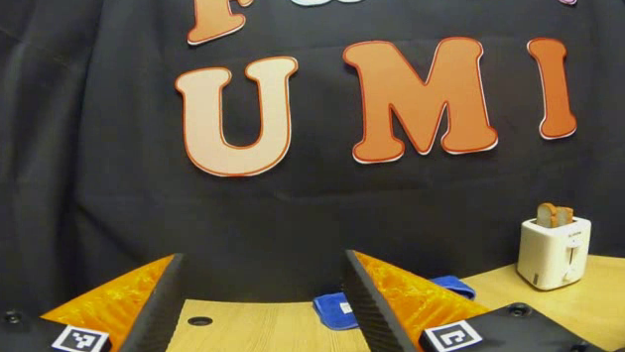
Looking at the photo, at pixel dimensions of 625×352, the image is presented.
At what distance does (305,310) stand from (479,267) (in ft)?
1.48

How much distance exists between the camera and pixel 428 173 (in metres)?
0.68

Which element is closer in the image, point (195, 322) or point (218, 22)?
point (195, 322)

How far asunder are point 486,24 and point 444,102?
30.7 centimetres

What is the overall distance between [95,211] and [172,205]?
0.783ft

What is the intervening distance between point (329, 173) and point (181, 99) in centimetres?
43.4

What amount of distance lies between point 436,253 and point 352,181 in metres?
0.29

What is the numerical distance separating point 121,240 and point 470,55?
1.04 metres

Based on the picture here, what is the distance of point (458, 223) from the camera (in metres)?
0.69

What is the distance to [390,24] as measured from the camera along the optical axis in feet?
2.30

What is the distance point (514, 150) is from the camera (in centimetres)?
67.4

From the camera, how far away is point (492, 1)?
670 mm

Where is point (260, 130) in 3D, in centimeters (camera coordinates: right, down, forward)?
(-11.9, -11.8, 71.1)

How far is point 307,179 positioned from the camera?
701 millimetres

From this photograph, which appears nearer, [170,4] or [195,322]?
[195,322]

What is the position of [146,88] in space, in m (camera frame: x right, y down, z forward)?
(-0.453, -0.262, 0.750)

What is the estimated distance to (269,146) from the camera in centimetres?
70.6

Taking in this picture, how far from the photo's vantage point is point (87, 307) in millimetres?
90

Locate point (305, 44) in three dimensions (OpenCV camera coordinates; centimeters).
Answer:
(-1.0, -36.7, 72.2)

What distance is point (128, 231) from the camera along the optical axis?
71.8 centimetres
